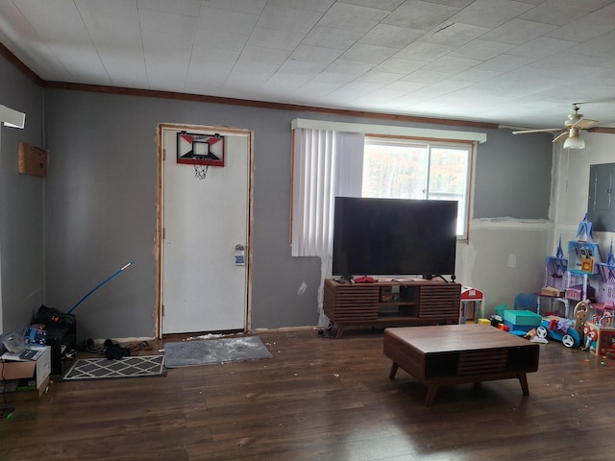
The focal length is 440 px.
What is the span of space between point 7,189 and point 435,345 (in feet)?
11.1

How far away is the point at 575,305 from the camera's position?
5.36 metres

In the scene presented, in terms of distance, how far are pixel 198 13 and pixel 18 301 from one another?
105 inches

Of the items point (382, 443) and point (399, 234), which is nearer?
point (382, 443)

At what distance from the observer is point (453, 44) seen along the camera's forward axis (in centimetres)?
283

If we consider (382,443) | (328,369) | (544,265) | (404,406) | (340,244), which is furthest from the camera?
(544,265)

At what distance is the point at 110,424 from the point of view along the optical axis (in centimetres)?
274

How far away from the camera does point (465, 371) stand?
3158 mm

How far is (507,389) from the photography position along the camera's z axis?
3.47 meters

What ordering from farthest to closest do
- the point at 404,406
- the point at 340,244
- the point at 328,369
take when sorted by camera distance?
the point at 340,244, the point at 328,369, the point at 404,406

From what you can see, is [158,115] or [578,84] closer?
[578,84]

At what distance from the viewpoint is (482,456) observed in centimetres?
250

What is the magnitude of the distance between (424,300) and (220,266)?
7.36 feet

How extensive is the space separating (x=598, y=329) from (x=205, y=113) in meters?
4.50

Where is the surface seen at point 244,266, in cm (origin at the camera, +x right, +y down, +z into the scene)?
(-68, 39, 472)

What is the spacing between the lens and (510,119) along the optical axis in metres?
5.17

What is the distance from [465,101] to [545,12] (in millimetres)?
2097

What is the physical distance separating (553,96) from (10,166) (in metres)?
4.62

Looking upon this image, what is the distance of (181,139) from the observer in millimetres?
4434

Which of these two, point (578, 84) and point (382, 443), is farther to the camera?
point (578, 84)

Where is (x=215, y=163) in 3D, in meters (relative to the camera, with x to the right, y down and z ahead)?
(-0.95, -0.69, 4.55)

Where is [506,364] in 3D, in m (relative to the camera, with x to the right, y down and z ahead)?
(1.49, 1.00, 3.28)

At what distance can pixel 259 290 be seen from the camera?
187 inches
